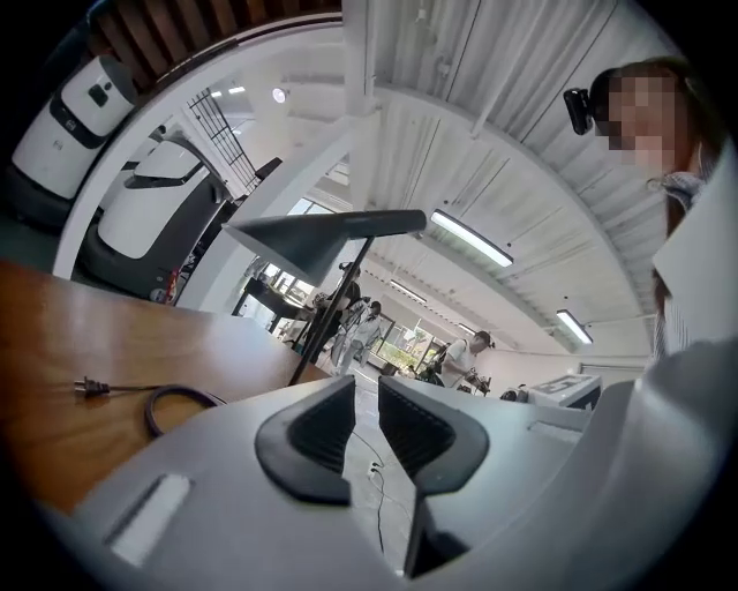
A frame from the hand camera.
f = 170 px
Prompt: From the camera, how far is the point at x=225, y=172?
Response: 4.45 m

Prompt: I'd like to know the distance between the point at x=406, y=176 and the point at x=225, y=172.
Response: 6.76 m

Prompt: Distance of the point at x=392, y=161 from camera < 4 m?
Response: yes

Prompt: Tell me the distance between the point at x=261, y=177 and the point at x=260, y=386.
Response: 1.92 m

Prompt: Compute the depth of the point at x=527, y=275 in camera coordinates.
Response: 2.17 m

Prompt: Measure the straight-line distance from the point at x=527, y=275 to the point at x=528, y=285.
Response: 0.30 m

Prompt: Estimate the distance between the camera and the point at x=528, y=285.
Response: 2.33 m

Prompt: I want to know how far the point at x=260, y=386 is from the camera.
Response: 0.40 m

